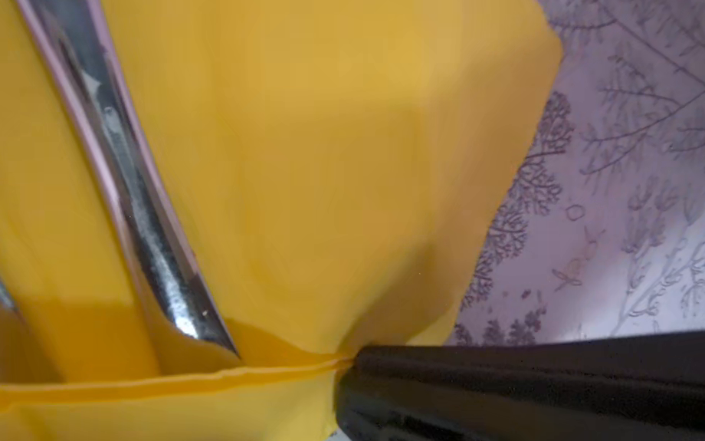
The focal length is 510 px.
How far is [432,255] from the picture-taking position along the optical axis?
127mm

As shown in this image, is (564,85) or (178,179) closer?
(178,179)

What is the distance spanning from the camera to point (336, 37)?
10.2cm

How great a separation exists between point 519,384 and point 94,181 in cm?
8.3

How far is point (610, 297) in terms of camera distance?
188 mm

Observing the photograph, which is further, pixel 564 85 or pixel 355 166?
pixel 564 85

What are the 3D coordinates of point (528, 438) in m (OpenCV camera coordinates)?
(0.029, 0.034, 0.086)

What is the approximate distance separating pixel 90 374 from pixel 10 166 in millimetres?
36

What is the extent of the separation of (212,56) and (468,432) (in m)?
0.076

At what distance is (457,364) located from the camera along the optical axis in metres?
0.103

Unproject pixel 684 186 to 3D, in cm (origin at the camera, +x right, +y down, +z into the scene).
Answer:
(11.6, -1.0, 20.0)

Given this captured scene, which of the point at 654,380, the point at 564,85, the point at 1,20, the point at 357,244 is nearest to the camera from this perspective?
the point at 1,20

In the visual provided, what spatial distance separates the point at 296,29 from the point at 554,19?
0.253ft

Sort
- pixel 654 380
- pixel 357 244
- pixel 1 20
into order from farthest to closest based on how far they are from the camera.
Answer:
pixel 357 244 > pixel 654 380 > pixel 1 20

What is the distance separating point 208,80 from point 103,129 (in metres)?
0.020

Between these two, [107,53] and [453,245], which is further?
[453,245]

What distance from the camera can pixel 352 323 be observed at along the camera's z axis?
0.116m

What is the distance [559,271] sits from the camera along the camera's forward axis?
0.167 meters

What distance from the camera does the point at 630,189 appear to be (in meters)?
0.180

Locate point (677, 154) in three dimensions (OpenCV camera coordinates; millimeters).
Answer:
(109, -19, 193)

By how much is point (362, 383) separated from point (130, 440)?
4.9cm

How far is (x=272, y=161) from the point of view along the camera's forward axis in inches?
3.88

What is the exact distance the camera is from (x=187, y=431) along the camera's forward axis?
8.3cm
